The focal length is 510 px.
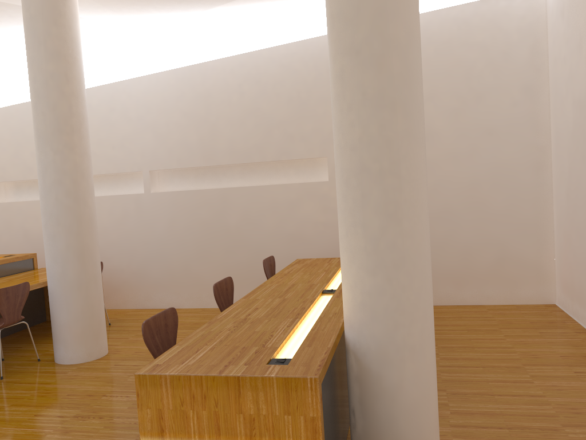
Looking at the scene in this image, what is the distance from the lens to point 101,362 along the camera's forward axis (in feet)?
13.6

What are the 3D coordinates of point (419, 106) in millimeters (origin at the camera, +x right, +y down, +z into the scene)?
(567, -508, 2269)

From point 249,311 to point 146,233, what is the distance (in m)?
3.38

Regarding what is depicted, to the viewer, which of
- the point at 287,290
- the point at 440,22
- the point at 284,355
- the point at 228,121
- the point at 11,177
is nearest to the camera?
the point at 284,355

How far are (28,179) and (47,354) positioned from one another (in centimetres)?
273

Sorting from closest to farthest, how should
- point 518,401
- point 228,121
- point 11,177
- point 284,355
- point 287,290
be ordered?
point 284,355 → point 518,401 → point 287,290 → point 228,121 → point 11,177

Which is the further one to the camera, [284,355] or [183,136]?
[183,136]

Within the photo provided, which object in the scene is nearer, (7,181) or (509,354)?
(509,354)

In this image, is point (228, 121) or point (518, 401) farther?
point (228, 121)

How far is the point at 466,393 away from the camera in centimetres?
312

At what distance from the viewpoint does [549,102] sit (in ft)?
16.3

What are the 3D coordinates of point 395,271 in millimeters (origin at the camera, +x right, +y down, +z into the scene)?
(449, 225, 2229)

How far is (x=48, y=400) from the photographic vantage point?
11.2 ft

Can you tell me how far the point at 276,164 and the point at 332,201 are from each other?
0.82 m

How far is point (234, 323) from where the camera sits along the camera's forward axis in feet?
9.03

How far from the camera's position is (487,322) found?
15.1ft

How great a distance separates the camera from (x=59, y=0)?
405 centimetres

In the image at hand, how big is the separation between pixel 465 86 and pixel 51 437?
15.2ft

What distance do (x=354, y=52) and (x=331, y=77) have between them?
0.59 ft

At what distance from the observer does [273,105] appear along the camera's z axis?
558 centimetres

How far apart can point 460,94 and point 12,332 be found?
5235 mm

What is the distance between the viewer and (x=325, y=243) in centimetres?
556

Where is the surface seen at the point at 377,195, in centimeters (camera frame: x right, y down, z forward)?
(37, -11, 222)
